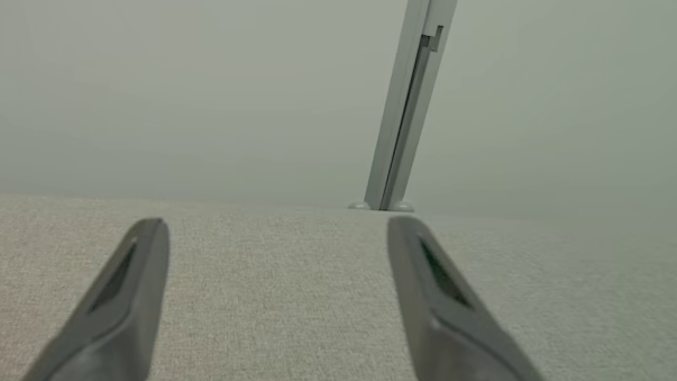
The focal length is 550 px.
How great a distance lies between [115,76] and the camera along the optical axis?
0.651 meters

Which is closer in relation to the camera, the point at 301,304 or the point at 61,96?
the point at 301,304

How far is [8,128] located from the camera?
64.1cm

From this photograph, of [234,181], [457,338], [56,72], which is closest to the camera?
[457,338]

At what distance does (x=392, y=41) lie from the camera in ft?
2.377

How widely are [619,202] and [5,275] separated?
89.9cm

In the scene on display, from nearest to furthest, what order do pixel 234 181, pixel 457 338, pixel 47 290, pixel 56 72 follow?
pixel 457 338
pixel 47 290
pixel 56 72
pixel 234 181

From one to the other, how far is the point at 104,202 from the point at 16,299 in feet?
0.505

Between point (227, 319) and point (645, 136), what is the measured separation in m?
0.800

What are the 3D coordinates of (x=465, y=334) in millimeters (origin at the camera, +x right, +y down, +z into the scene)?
(17, 20, 78)

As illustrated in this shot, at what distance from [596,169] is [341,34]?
469mm

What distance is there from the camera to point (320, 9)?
683 millimetres

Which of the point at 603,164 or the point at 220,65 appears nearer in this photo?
the point at 220,65

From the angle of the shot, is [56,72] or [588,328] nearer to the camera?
[588,328]

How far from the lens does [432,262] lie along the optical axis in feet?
0.311

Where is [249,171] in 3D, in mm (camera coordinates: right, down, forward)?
(-121, -26, 748)

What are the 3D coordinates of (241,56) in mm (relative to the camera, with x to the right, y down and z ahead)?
(-121, -166, 682)

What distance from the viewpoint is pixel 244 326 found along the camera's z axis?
30.6 cm

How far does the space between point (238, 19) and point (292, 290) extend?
1.395 feet

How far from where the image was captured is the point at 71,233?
375 mm

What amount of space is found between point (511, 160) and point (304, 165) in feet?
1.042

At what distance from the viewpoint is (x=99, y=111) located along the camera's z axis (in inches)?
26.12

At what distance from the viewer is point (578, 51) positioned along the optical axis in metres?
0.800
